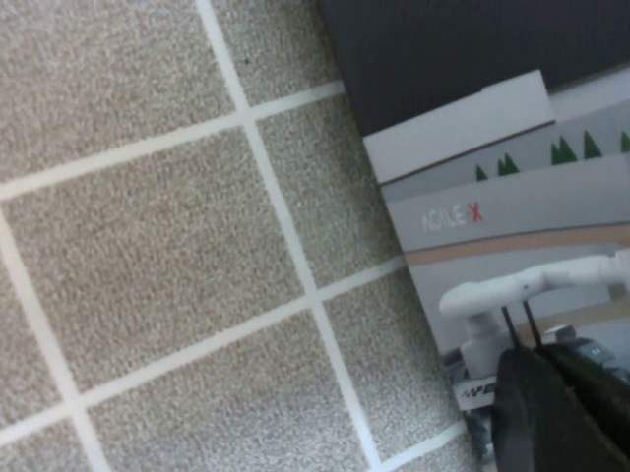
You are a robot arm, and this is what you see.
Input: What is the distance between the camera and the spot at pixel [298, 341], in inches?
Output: Its depth is about 4.6in.
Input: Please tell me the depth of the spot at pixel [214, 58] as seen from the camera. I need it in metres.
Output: About 0.113m from the camera.
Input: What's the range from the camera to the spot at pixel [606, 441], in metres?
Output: It's 0.079m away.
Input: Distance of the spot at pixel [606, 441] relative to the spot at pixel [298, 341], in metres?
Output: About 0.057m, straight-line.
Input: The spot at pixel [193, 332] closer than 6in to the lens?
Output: Yes
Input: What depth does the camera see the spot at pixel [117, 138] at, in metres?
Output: 0.107m, roughly.
